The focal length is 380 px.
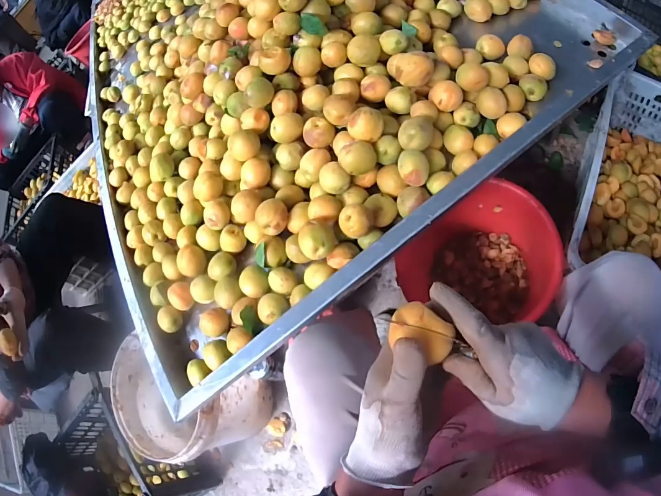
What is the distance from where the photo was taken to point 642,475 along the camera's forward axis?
0.597 ft

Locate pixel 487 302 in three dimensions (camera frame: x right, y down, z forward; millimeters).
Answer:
(329, 116, 749)

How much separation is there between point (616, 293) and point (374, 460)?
349 millimetres

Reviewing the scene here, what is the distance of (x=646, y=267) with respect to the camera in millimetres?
353

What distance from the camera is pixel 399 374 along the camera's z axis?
25.5 centimetres

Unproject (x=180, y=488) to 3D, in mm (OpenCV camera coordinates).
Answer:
(-414, 613, 792)

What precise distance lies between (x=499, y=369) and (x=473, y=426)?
187 millimetres

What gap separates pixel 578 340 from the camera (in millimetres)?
417

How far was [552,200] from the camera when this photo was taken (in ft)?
2.893

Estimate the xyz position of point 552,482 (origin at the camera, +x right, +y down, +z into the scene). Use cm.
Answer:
(16.4, 18.3, 21.5)

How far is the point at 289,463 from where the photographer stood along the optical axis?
854mm

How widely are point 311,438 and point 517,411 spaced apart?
269 millimetres

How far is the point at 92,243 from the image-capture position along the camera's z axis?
3.781 feet

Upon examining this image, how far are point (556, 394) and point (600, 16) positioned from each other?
726 millimetres

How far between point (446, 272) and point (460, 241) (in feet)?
0.275

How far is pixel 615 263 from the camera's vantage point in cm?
38.4

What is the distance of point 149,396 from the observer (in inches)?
31.79

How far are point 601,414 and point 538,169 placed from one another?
77.5 cm
